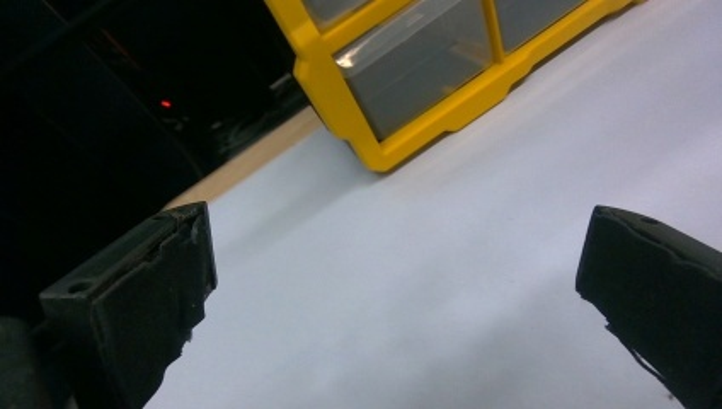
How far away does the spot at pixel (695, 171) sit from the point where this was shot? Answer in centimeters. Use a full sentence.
The spot at pixel (695, 171) has a depth from the camera of 20 cm.

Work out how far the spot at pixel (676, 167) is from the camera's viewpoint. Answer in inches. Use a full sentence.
The spot at pixel (676, 167) sits 8 in from the camera.

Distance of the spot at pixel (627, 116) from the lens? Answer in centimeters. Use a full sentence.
The camera sees the spot at pixel (627, 116) at a depth of 24 cm.

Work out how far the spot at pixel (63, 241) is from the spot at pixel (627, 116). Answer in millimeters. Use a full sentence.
The spot at pixel (627, 116) lies at a distance from the spot at pixel (63, 241) of about 1298 mm.

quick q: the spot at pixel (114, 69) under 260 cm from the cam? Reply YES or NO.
YES.

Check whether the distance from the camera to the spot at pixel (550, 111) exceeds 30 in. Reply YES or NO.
NO.

